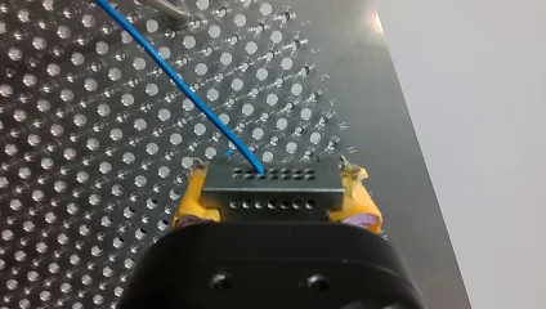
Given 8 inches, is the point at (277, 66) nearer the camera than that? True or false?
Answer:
False.
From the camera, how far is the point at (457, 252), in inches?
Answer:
Somewhere near 14.9 inches.
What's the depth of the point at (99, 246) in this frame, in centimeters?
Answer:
About 34.8 centimeters.
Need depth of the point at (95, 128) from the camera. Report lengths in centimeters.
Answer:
Roughly 32.5 centimeters from the viewpoint.
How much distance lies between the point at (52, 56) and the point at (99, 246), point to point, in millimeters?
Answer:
They're about 166 millimeters apart.
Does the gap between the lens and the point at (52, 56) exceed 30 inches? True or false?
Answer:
False.
